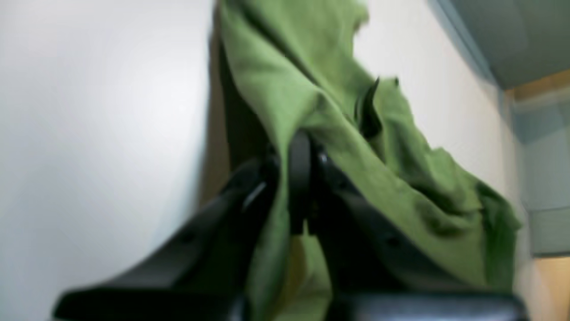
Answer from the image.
Taking 0.065 m as the threshold, is the spot at (121,54) beyond it from the camera?
[a] Yes [b] No
=> a
Estimate depth: the spot at (126,79).
[a] 0.138 m [b] 0.083 m
=> a
What depth does the camera see the spot at (92,205) at?
[a] 0.081 m [b] 0.122 m
=> b
For this image, determine the depth of the spot at (559,67).
[a] 1.015 m [b] 0.271 m [c] 0.140 m [d] 0.524 m
=> d
the camera and the spot at (95,247) less than 0.2 m apart?
[a] Yes [b] No
=> a
the depth at the spot at (137,18)?
[a] 0.209 m [b] 0.301 m [c] 0.101 m [d] 0.145 m
=> d
